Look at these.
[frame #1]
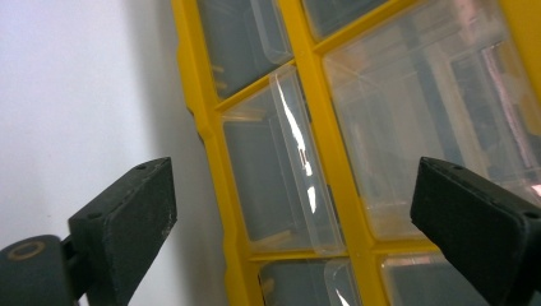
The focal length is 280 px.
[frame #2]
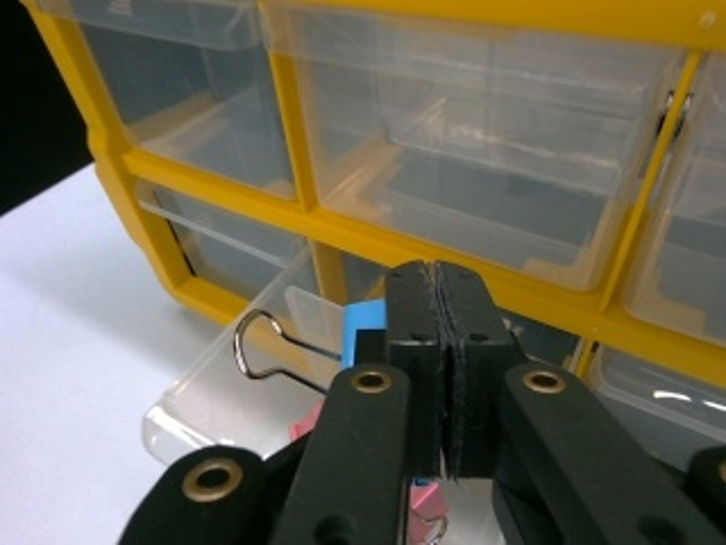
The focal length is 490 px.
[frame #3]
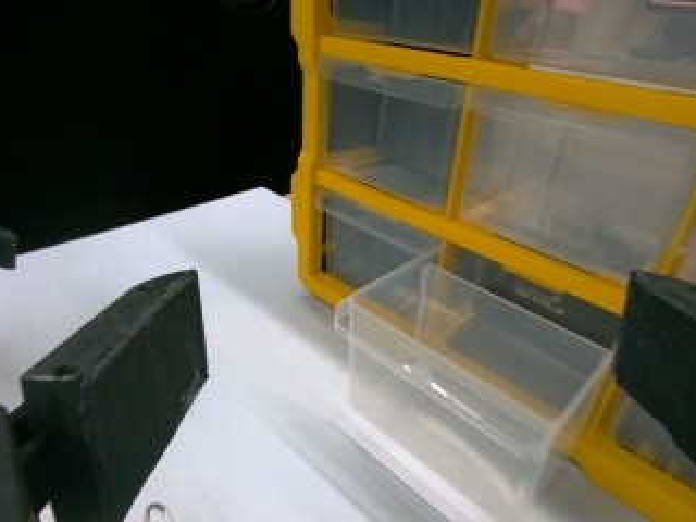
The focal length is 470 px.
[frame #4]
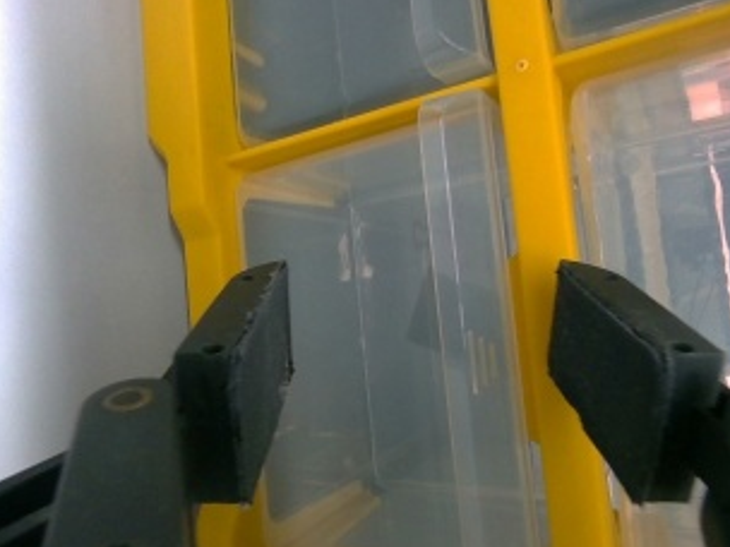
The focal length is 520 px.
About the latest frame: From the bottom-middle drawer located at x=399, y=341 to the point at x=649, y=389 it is 7.1 cm.
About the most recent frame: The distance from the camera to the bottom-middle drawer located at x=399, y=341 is 13.3 cm.
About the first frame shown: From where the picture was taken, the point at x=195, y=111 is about 22.5 cm away.
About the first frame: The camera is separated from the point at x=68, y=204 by 15.6 cm.
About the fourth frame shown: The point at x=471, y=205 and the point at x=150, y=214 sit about 10.0 cm from each other.
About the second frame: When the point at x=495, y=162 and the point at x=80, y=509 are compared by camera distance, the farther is the point at x=80, y=509.
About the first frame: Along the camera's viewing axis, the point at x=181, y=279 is 19.1 cm out.
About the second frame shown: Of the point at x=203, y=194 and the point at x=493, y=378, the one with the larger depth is the point at x=203, y=194.
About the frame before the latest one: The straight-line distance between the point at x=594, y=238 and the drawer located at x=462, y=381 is 11.0 cm.
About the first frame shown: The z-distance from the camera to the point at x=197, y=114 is 22.4 cm.
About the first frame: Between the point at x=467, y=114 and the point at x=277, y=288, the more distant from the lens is the point at x=277, y=288.
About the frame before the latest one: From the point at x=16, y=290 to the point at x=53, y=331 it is 7.8 cm.
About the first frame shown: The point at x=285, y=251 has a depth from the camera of 19.0 cm.
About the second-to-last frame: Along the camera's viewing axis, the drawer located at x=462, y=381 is 19.9 cm out.
